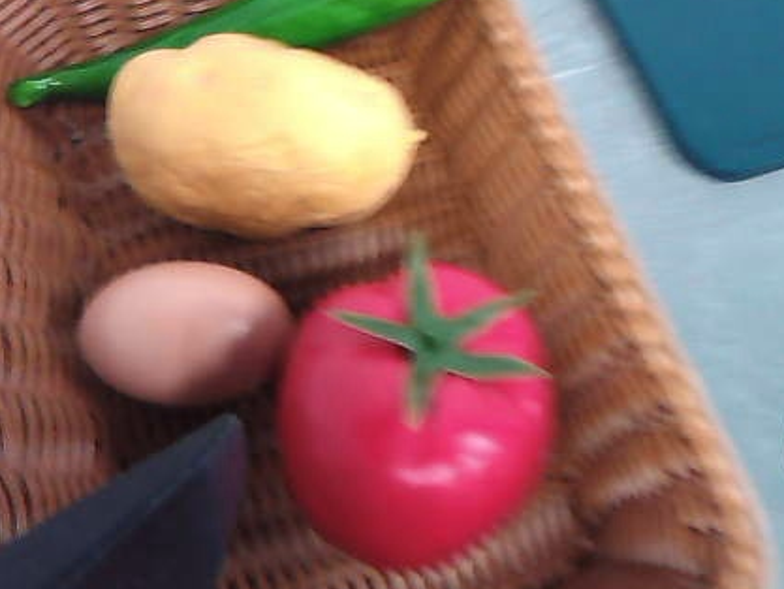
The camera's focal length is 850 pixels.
Prompt: For the quickest grab of the egg at x=179, y=332, should the gripper parked at the right or left edge of the picture be used?
Response: left

Prompt: If every pixel's x is replaced by the image width minus x, which side of the egg at x=179, y=332 does the tomato at x=418, y=392 land on, right or left?
Response: left

